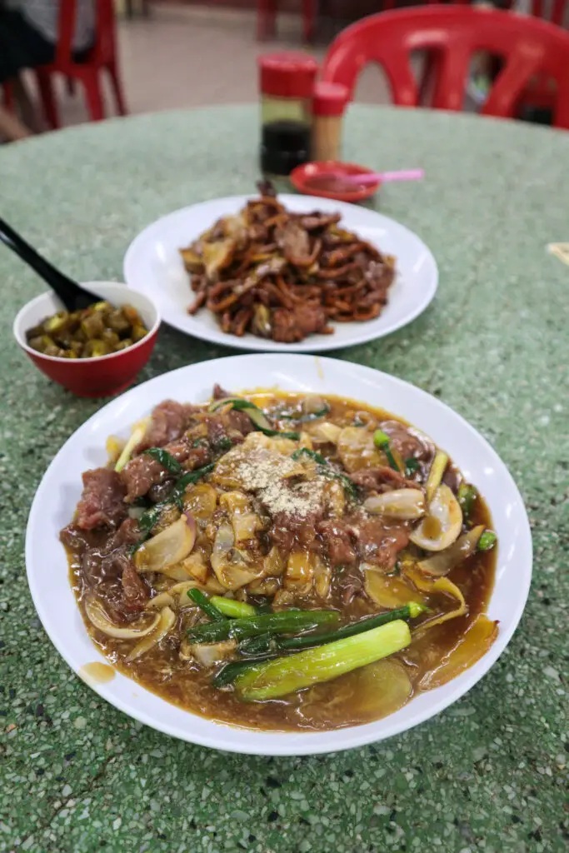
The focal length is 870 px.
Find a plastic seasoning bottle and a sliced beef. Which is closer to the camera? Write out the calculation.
Plastic seasoning bottle: pixel (286, 110), depth ≈ 83.8 cm
Sliced beef: pixel (156, 471), depth ≈ 48.7 cm
Compare the depths: 48.7 < 83.8
Closer: sliced beef
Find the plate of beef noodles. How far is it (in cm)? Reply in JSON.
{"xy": [278, 553], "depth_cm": 45.1}
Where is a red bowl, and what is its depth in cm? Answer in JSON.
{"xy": [104, 365], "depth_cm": 55.2}
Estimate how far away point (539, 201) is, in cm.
86.6
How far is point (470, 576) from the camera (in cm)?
46.2
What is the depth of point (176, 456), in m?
0.494
